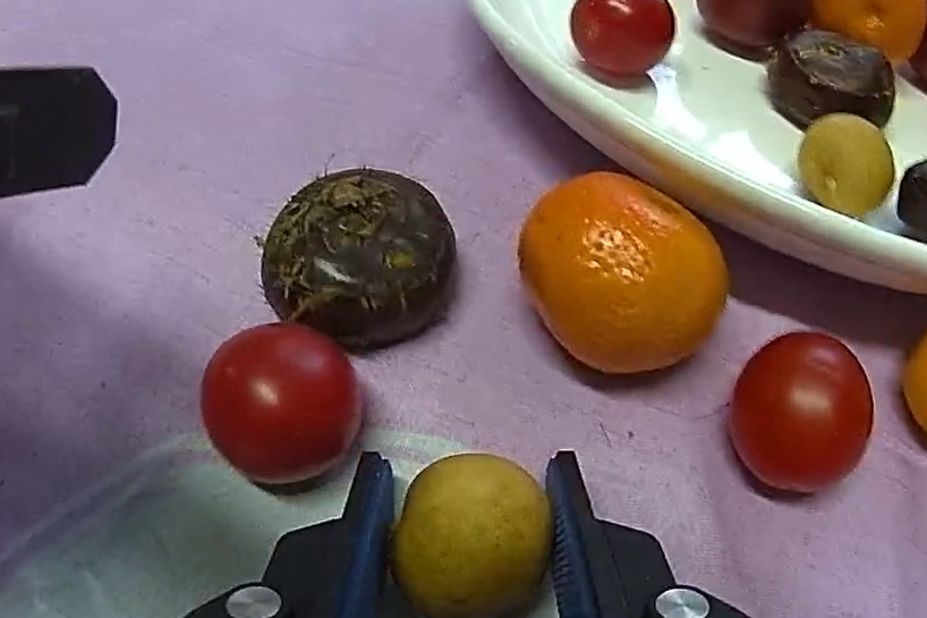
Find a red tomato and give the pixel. (280, 401)
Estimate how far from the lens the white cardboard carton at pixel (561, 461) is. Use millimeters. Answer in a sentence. I don't see any white cardboard carton in this image.
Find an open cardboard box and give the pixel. There isn't an open cardboard box in this view.
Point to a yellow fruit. (473, 541)
